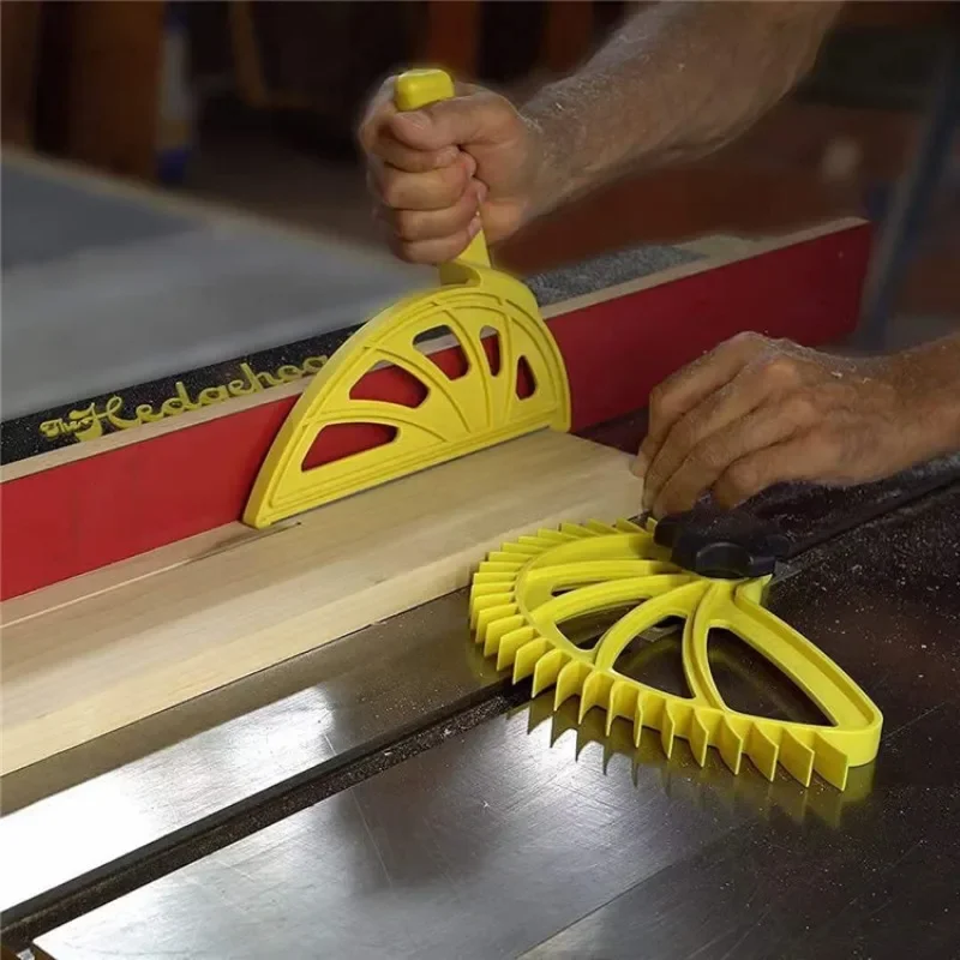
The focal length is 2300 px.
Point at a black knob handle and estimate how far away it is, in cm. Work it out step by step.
Location: (721, 543)
Edge pixels: (654, 533), (789, 552)
Size in pixels = √((789 - 654)² + (552 - 533)²) = 136 px
Physical size ≈ 7.5 cm
Distance from the camera = focal length · physical size / size in pixels = 2300 · 7.5 / 136 = 126.8 cm
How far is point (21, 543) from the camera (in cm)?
123.3
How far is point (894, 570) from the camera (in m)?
1.338
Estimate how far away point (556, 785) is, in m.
1.138
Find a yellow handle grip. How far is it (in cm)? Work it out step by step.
Location: (423, 96)
Edge pixels: (415, 70), (480, 264)
Size in pixels = √((480 - 415)² + (264 - 70)²) = 205 px
Physical size ≈ 12.1 cm
Distance from the camera = focal length · physical size / size in pixels = 2300 · 12.1 / 205 = 135.8 cm
